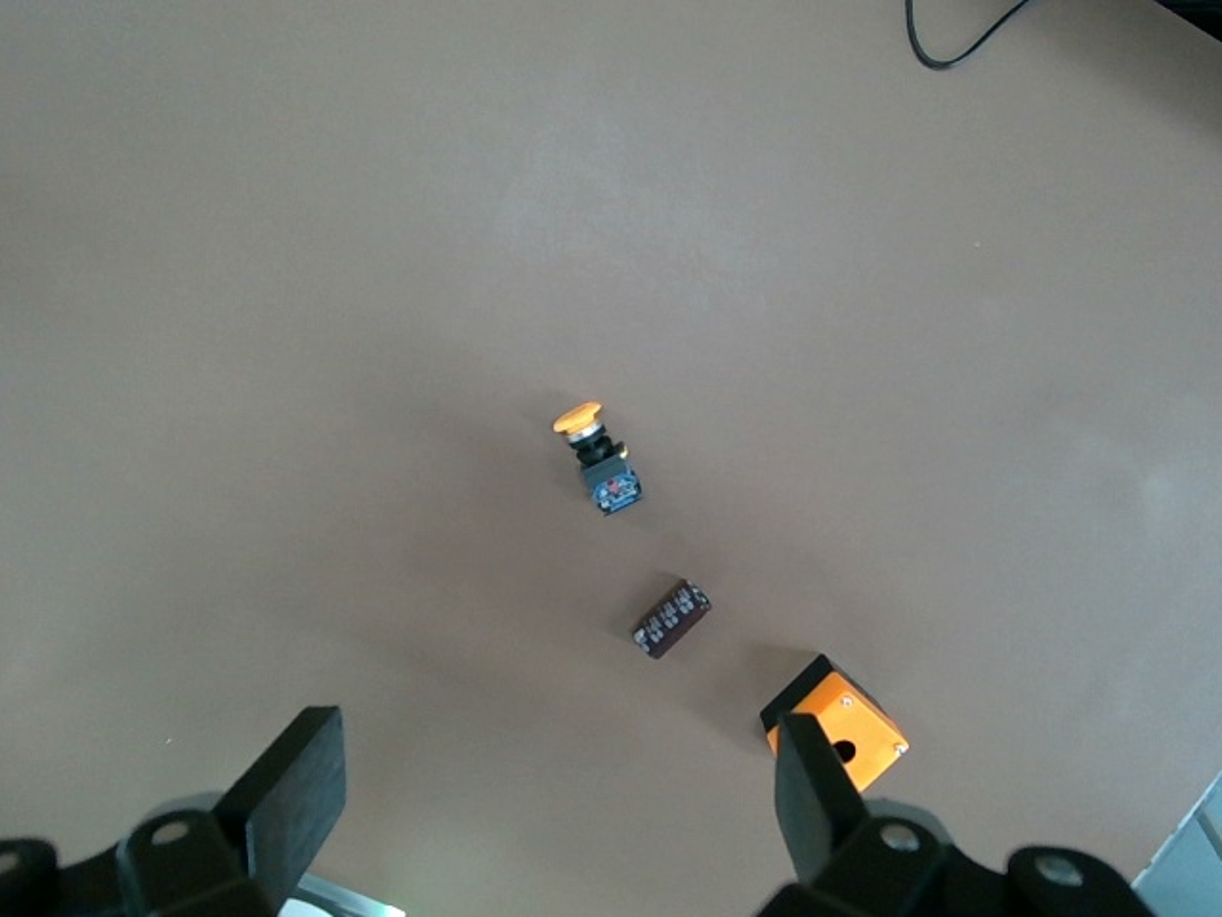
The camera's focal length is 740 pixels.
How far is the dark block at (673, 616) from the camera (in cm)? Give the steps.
Physical span ≈ 6.6 cm
Edges: (641, 649), (700, 589)
Span in the image = √((700 − 641)² + (649 − 589)²) = 84 px
Depth = focal length × physical span / span in the image = 740 × 6.6 / 84 = 58.1 cm
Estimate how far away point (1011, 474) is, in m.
0.58
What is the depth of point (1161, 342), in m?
0.56
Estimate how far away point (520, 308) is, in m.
0.55
